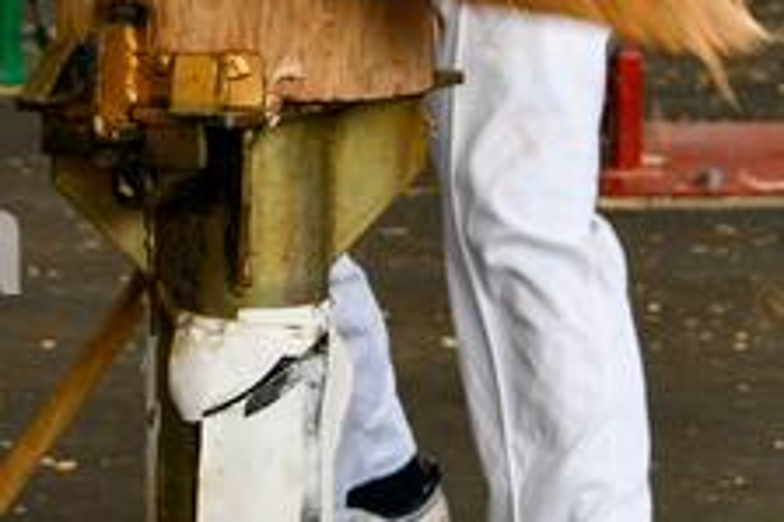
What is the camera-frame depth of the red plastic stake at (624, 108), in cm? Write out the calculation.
Edges: (627, 46), (624, 172)
Actual size parallel to the image plane ≈ 24.5 cm
Size in pixels = √((627 - 624)² + (172 - 46)²) = 126 px
Focal length ≈ 4790 px
Distance from the camera = focal length · actual size / size in pixels = 4790 · 24.5 / 126 = 931.4 cm
